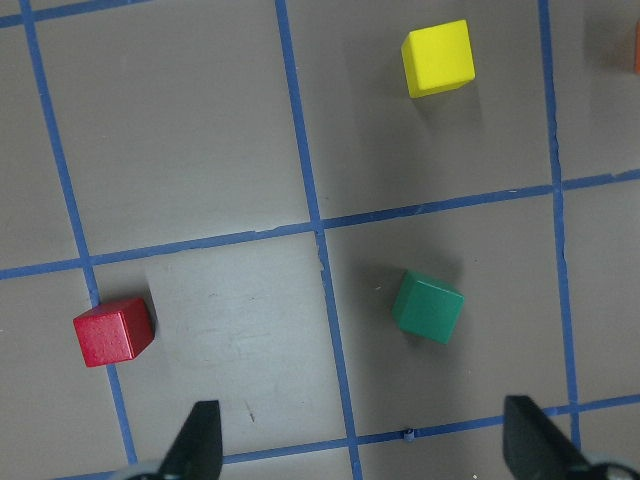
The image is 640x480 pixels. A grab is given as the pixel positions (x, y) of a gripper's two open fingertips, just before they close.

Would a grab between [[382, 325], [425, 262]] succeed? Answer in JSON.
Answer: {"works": true}

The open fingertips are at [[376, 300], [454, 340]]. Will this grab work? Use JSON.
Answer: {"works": true}

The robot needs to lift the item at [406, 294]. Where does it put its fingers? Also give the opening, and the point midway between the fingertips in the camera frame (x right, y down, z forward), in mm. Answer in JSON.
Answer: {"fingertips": [[416, 346], [448, 264]], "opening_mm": 88, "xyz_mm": [108, 63, 454]}

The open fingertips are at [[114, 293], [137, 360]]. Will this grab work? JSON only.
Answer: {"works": true}

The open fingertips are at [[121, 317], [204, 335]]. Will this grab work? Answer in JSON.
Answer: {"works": false, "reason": "finger_hits_object"}

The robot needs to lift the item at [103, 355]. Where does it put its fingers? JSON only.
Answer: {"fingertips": [[115, 292], [117, 364]]}

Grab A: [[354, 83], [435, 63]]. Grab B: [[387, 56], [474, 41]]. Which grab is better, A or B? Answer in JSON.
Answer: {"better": "B", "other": "finger_hits_object"}

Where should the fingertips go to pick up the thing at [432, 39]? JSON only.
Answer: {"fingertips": [[393, 76], [473, 50]]}

